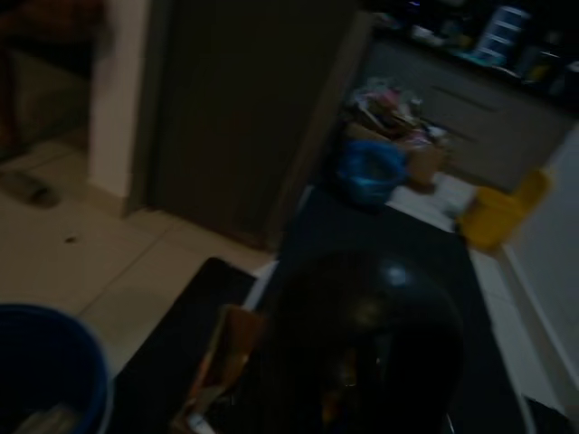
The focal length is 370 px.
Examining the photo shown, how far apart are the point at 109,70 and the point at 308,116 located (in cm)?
57.2

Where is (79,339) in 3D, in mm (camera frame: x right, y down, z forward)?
(-350, 203, 604)

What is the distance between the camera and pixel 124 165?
3.887 ft

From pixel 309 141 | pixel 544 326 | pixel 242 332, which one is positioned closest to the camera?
pixel 242 332

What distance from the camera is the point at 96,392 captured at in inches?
20.90

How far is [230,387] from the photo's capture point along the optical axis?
34.33 inches

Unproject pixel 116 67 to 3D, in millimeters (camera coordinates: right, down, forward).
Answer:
(-488, -414, 1020)

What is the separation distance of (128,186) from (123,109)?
27.0 centimetres

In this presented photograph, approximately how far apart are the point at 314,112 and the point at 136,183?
26.03 inches

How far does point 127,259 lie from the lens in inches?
45.39

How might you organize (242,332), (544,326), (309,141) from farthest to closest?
(544,326) → (309,141) → (242,332)

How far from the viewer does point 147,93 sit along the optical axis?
42.89 inches

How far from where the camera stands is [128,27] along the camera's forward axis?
3.160 feet

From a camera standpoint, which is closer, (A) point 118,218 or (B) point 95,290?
(B) point 95,290

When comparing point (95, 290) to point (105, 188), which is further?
point (105, 188)

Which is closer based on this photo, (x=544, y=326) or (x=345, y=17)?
(x=345, y=17)

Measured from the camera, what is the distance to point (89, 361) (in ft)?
1.95

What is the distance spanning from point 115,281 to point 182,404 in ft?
1.38

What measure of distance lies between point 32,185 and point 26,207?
7.7cm

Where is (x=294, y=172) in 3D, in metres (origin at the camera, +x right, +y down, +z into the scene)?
(0.009, -0.142, 1.191)

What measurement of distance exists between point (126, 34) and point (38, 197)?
2.118 feet

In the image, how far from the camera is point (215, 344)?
2.681 ft

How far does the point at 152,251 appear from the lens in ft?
3.98
